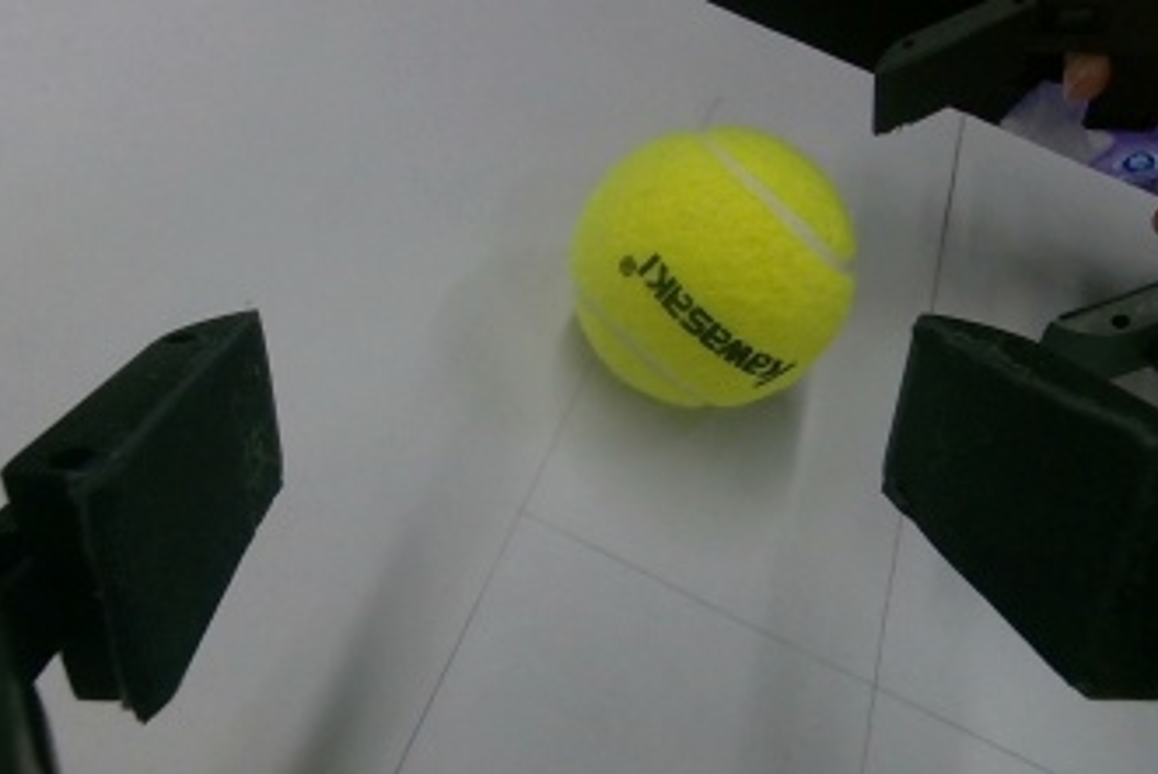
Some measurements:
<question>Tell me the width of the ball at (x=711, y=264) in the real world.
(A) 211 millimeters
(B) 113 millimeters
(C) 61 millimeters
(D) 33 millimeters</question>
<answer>(C)</answer>
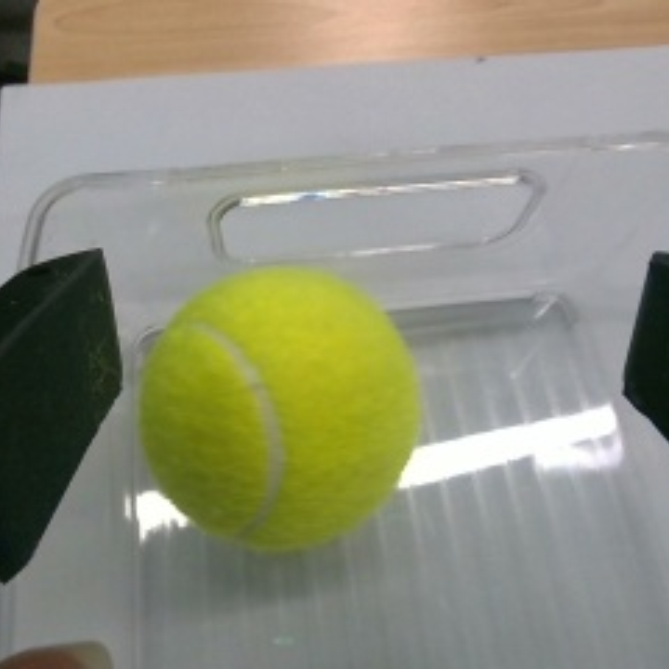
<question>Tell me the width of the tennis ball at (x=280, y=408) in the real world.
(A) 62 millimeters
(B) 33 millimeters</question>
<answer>(A)</answer>
